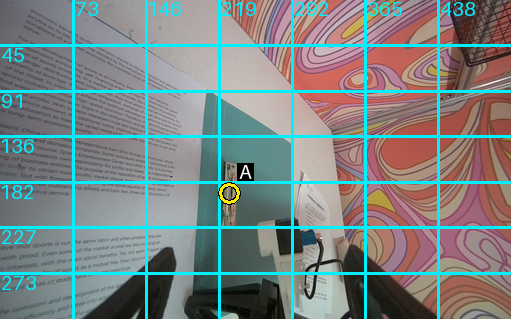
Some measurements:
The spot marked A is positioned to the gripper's left.
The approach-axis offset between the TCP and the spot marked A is 171 millimeters.
